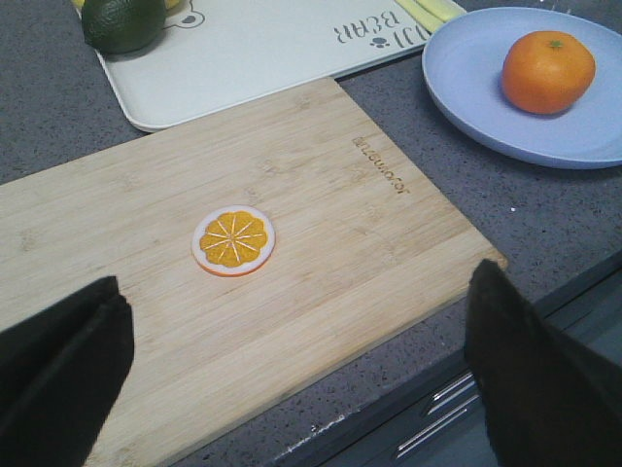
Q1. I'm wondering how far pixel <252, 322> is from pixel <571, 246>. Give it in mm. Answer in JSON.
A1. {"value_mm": 232}

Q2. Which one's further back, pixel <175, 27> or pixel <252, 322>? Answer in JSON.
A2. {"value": "pixel <175, 27>"}

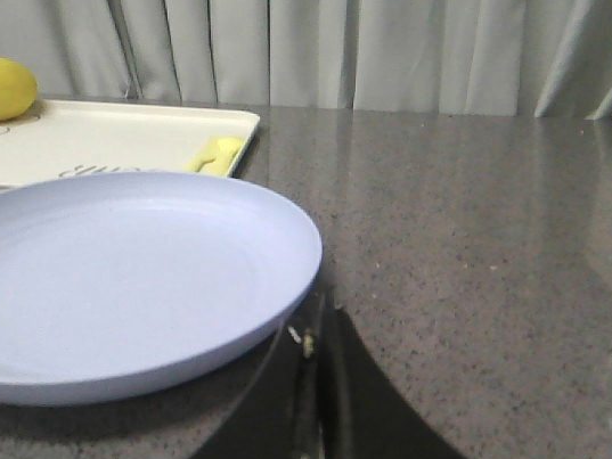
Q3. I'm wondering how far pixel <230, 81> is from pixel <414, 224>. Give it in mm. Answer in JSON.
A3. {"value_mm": 426}

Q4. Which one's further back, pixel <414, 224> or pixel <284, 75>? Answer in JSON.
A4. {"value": "pixel <284, 75>"}

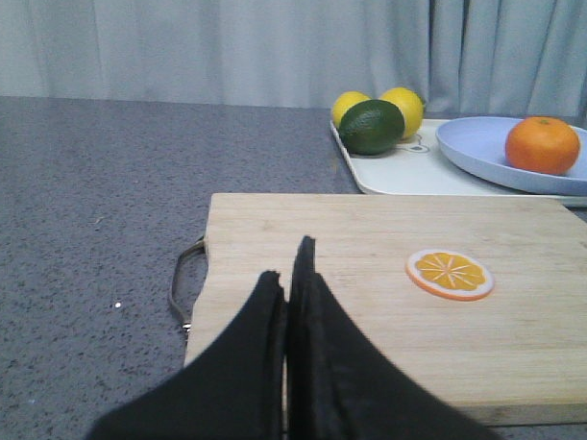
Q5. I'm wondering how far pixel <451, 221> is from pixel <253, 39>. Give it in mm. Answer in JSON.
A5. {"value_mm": 459}

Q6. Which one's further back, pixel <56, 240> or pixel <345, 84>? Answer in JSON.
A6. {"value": "pixel <345, 84>"}

